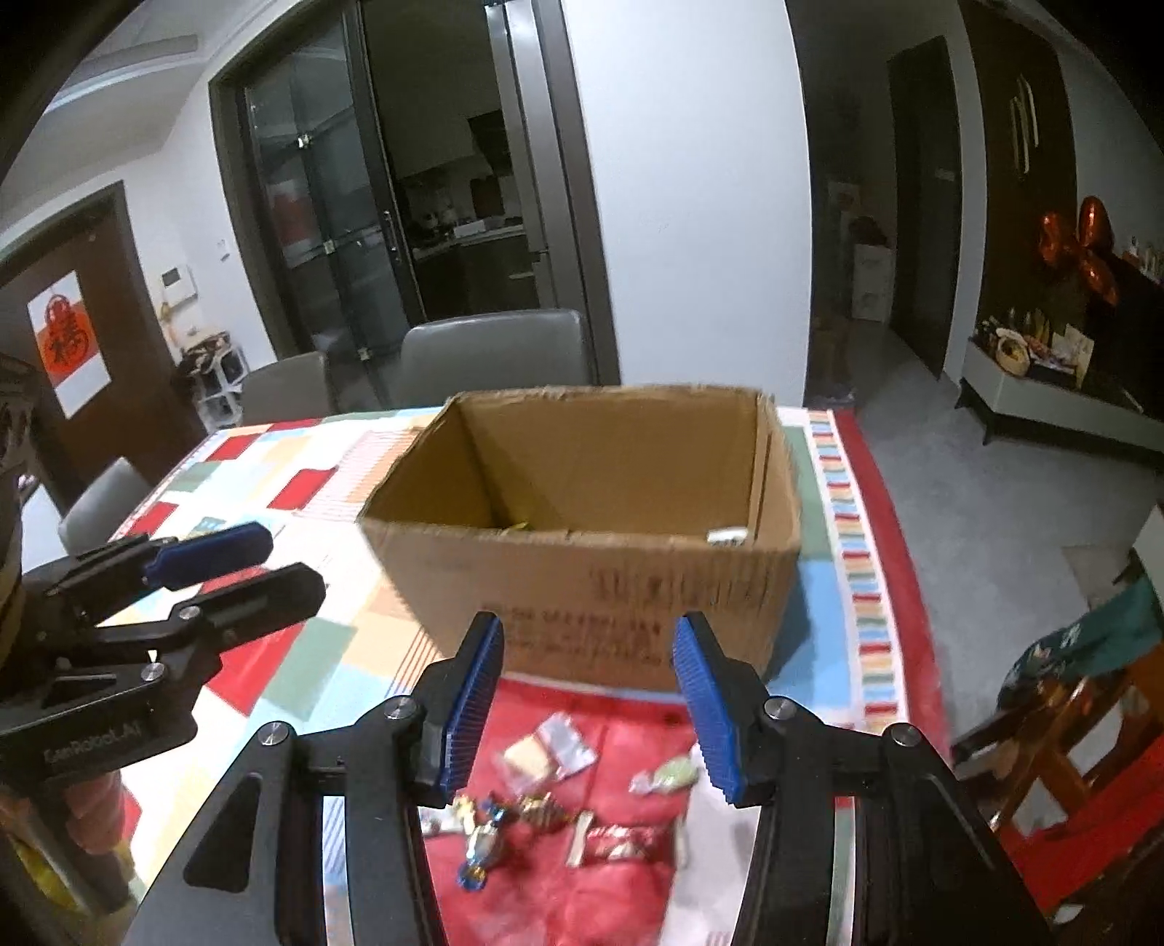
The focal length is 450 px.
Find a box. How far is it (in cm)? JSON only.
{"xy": [564, 510], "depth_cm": 38.1}
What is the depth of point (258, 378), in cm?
82.7
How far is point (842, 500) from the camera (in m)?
0.40
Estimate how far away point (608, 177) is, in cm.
98.9
